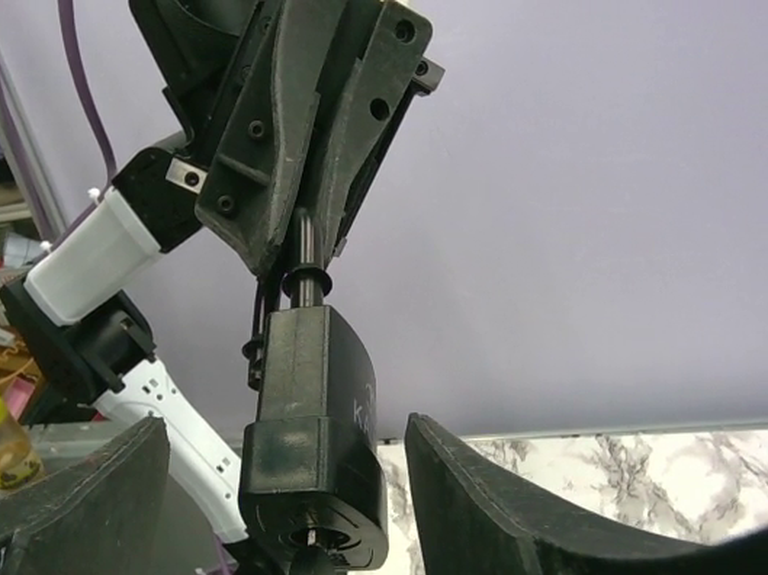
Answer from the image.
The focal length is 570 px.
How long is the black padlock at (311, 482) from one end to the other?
Around 5.2 centimeters, longest side.
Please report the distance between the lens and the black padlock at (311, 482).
The camera is 10.6 centimeters from the black padlock at (311, 482).
